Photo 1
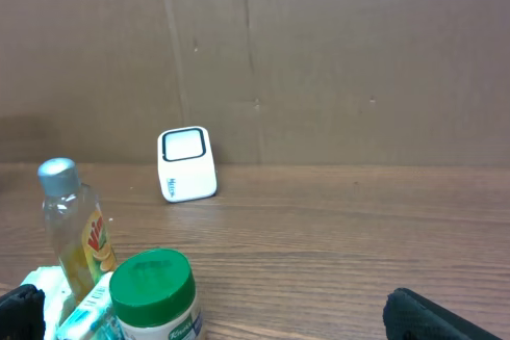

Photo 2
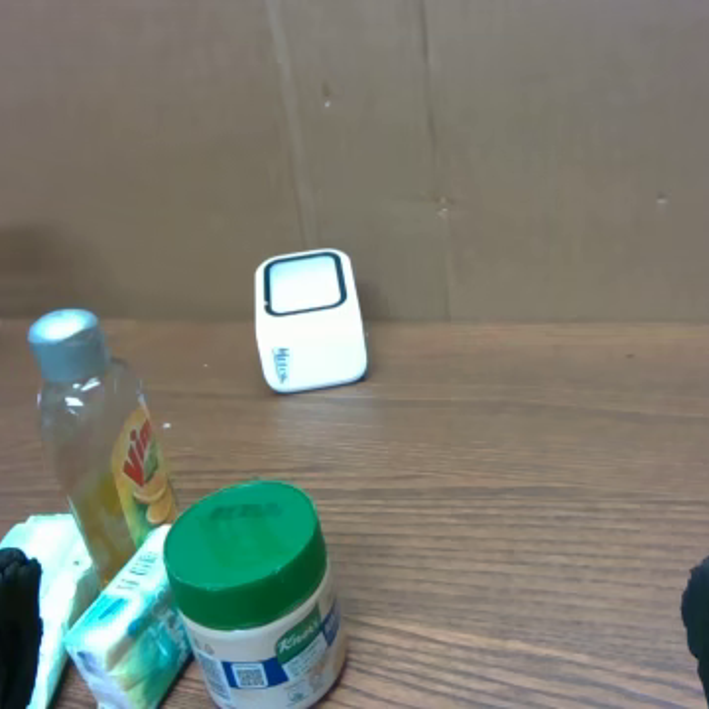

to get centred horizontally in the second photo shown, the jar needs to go right.
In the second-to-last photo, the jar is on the left.
